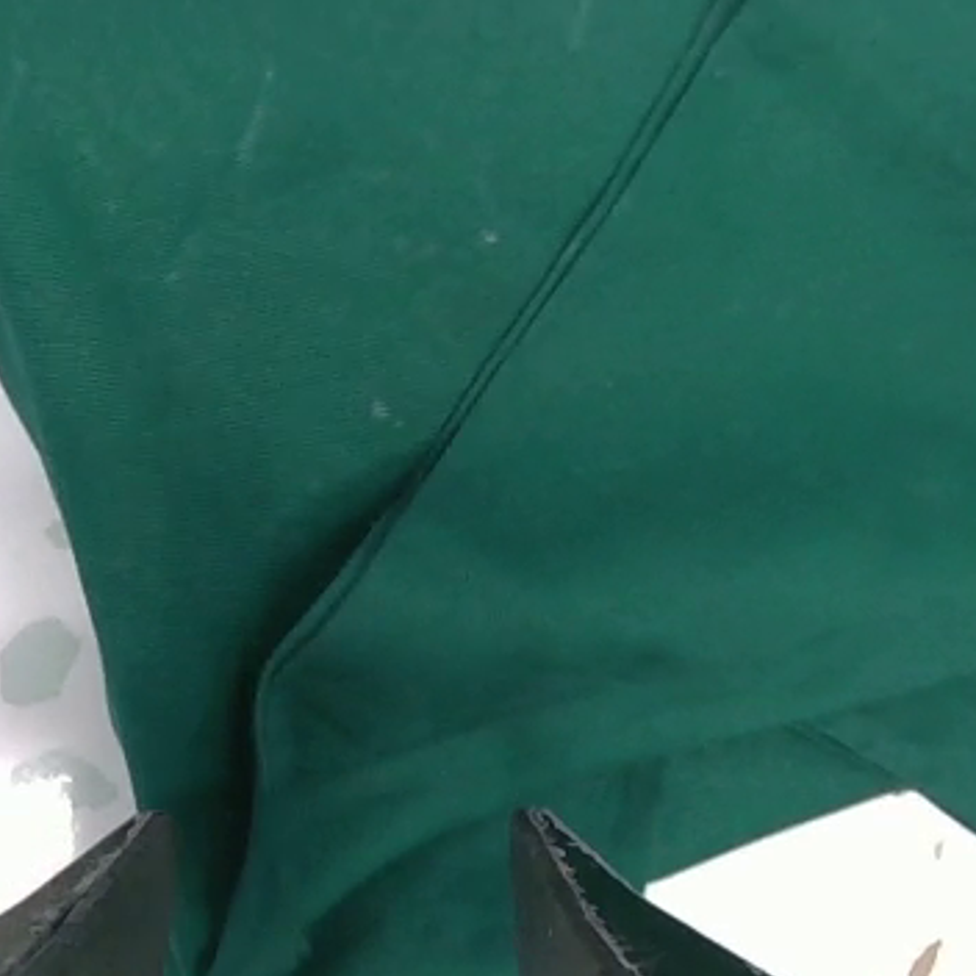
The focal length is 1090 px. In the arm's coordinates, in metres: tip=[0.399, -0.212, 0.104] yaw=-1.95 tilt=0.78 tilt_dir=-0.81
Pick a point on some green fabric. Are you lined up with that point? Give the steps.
Green fabric: at (636, 403)
Going straight down, the gripper lands at: (231, 732)
Error right in the picture ≈ 0.081 m
Error up in the picture ≈ 0.064 m
Picture right, in the arm's axes = (cos(yaw), sin(yaw)) = (cos(-1.95), sin(-1.95)) = (-0.370, -0.929)
Picture up, in the arm's axes = (-sin(yaw), cos(yaw)) = (0.929, -0.370)
Move = error right × picture right + error up × picture up = 0.081 × (-0.370, -0.929) + 0.064 × (0.929, -0.370) = (0.029, -0.099) m
New position = tip + move = (0.399, -0.212) + (0.029, -0.099) = (0.428, -0.311) m
Length of the move = √(0.029² + (-0.099)²) = 0.103 m
Lined up (within 0.02 m)? 0.103 ≥ 0.02, so no
